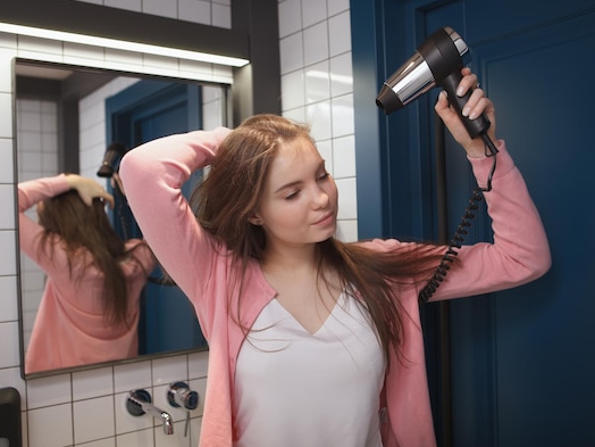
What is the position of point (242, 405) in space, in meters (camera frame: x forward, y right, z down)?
(1.22, -0.12, 0.38)

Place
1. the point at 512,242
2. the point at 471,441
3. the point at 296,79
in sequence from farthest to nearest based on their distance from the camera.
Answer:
the point at 296,79 > the point at 471,441 > the point at 512,242

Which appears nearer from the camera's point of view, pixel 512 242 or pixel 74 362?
pixel 512 242

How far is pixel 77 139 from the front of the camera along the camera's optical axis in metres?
1.67

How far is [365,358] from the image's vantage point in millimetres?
1225

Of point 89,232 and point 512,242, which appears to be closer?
point 512,242

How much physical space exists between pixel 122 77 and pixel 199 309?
2.69ft

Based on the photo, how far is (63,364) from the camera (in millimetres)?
1603

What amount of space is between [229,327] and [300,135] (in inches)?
17.0

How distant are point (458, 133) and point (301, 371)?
0.60 meters

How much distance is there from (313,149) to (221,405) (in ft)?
1.85

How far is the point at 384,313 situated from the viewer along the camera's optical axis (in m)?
1.28

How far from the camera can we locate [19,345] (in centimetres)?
152

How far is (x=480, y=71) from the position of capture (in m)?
1.52

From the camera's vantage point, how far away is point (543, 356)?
143 centimetres

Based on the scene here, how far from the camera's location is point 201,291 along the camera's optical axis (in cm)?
128

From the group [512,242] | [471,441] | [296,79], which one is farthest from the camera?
[296,79]

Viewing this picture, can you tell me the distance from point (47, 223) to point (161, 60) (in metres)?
0.61

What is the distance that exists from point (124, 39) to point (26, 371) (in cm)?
96

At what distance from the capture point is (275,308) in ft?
4.10

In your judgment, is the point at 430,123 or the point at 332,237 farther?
the point at 430,123

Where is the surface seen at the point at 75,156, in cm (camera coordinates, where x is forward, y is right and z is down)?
(167, -64, -19)

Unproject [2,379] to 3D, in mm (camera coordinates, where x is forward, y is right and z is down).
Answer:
(1512, -778, 411)
